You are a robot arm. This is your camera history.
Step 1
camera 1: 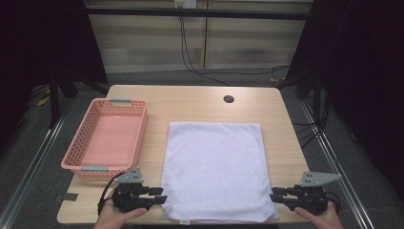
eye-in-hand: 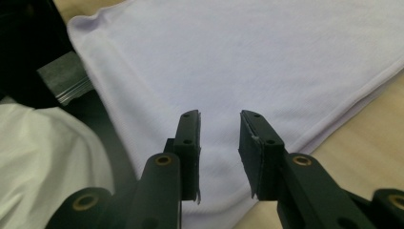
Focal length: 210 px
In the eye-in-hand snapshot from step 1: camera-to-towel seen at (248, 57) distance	8.9 inches
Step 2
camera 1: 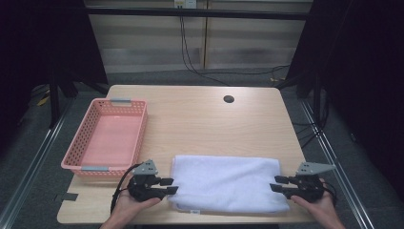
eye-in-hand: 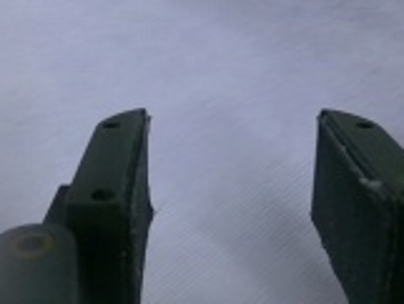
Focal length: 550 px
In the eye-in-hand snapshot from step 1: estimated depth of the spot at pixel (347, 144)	6.3 inches
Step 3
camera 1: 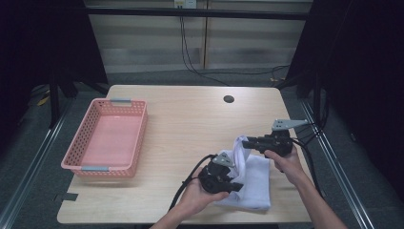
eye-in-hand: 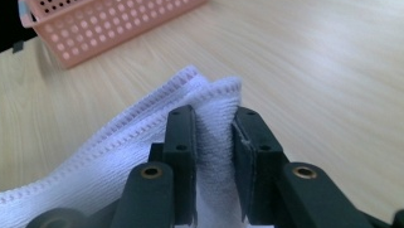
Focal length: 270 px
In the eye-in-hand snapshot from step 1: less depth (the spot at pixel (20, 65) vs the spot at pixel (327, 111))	the spot at pixel (327, 111)
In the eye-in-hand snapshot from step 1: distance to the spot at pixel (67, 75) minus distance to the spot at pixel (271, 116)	54.5 inches
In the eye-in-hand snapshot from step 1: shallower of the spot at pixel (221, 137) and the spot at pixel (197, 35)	the spot at pixel (221, 137)
